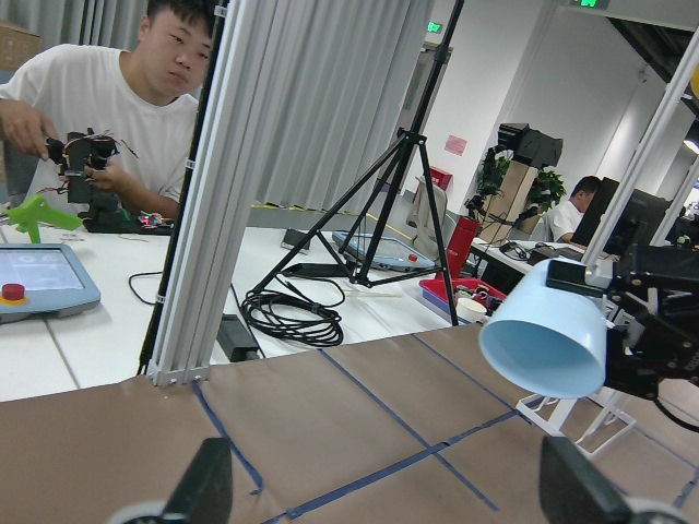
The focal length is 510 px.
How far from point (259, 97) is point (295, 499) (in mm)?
407

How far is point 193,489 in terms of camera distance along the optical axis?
11.5 centimetres

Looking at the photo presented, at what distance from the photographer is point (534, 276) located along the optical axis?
0.445 m

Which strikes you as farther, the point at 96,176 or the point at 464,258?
the point at 464,258

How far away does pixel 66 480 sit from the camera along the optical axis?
0.447 m

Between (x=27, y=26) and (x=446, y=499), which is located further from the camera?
(x=27, y=26)

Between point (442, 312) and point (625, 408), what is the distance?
478 mm

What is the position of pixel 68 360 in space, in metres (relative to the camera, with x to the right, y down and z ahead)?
(-0.395, 0.135, 0.704)

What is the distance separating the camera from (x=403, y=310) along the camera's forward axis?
1.287 metres

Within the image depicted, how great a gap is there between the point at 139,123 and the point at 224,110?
1.031 metres

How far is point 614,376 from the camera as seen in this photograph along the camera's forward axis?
16.82 inches

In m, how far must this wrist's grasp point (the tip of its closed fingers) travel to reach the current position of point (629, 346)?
0.320

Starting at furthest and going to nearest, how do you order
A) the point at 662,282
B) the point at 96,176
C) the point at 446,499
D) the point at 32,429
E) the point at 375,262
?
the point at 375,262, the point at 96,176, the point at 446,499, the point at 32,429, the point at 662,282

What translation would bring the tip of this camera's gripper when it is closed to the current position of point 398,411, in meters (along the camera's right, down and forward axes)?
(0.053, 0.152, 0.563)

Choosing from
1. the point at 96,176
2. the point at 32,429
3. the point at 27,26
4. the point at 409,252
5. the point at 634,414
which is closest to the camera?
the point at 32,429

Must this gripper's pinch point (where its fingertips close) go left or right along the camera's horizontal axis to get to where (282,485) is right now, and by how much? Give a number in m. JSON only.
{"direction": "left", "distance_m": 0.085}

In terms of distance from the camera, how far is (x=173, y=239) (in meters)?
0.557

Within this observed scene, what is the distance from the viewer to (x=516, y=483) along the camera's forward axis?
66.2cm

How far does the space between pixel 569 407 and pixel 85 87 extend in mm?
1311

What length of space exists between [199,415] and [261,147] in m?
0.308

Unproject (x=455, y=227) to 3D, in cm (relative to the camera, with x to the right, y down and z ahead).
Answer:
(31.3, -11.0, 153.0)

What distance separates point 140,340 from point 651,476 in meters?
0.830

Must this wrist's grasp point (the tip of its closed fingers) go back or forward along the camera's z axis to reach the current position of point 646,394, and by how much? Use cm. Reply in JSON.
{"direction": "forward", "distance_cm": 27.0}

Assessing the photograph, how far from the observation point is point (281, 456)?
0.564 metres

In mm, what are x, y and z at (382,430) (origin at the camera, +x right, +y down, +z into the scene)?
(40, 220, 668)

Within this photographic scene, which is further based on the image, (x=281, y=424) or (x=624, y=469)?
(x=624, y=469)

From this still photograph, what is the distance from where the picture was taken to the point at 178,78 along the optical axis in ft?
4.223
